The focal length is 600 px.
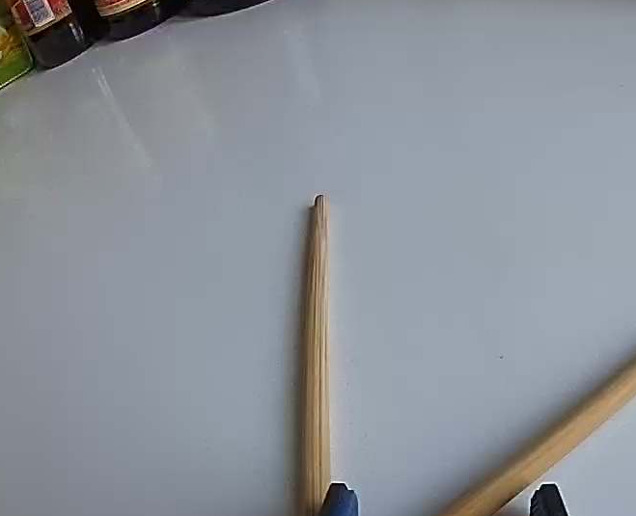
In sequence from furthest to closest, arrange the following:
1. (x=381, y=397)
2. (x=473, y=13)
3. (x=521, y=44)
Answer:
(x=473, y=13)
(x=521, y=44)
(x=381, y=397)

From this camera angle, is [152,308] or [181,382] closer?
[181,382]

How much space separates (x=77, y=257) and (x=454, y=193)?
0.150 m

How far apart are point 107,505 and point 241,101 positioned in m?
0.192

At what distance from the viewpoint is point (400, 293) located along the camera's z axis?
0.168m

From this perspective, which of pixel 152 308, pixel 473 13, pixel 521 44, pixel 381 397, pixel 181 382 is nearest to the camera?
pixel 381 397

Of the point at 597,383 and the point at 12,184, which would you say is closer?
the point at 597,383

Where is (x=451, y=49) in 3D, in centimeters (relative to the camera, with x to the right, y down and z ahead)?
(5.8, -10.0, 26.3)

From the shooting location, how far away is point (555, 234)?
0.168m

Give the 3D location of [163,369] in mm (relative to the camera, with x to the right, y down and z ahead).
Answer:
(-48, 32, 176)

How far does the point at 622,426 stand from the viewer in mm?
121

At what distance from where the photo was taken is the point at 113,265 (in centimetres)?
22.0

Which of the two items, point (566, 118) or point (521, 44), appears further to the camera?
point (521, 44)

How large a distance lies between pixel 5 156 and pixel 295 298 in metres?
0.270

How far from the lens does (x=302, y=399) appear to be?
15.3 cm

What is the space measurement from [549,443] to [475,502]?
0.074 ft

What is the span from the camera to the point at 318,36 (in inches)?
12.16

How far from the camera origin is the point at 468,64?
0.249 meters

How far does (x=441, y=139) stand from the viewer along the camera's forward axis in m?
0.214

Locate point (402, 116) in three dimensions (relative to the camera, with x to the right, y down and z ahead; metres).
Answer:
(0.032, -0.057, 0.231)

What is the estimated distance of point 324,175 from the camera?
21.7 centimetres

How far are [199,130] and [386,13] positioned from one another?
0.405ft

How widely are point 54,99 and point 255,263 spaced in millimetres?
274
